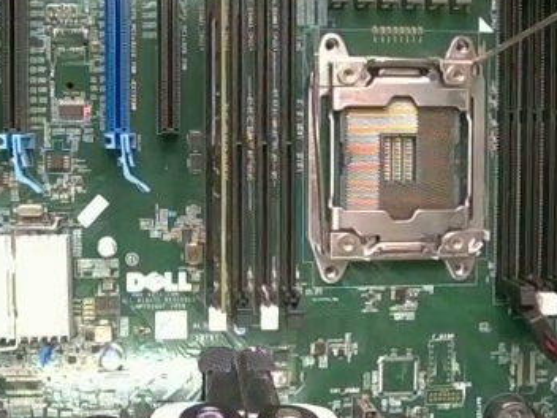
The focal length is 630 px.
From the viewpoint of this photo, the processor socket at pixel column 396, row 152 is 0.266 m away.
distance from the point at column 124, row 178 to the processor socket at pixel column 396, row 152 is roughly 0.113 m
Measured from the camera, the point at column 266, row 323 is 0.246 m away.
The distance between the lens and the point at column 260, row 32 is 0.251 m.
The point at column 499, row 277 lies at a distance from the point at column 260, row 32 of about 0.144 m.
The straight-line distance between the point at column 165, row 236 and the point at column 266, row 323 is 0.053 m.
